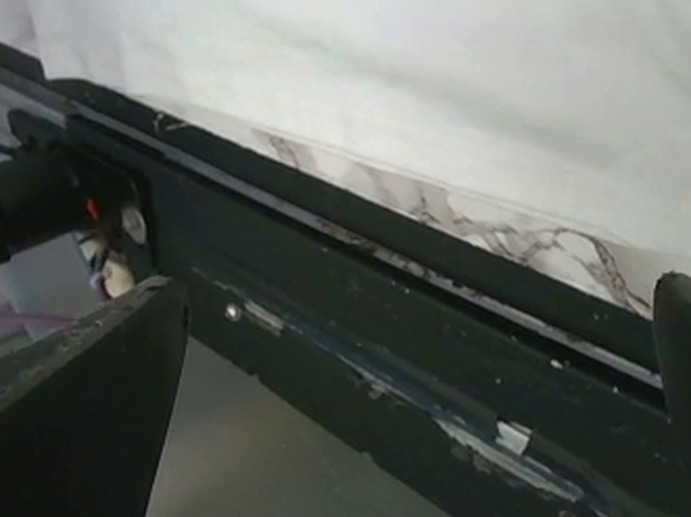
Comparing point column 42, row 171 with point column 353, row 247, the nearer to the camera is point column 353, row 247.
The estimated depth of point column 364, row 372 from the camera is 421 mm.
For point column 370, row 430 versus point column 652, row 515, closer to the camera is point column 652, row 515.
The z-distance from the camera to point column 13, row 199 is 561 mm.
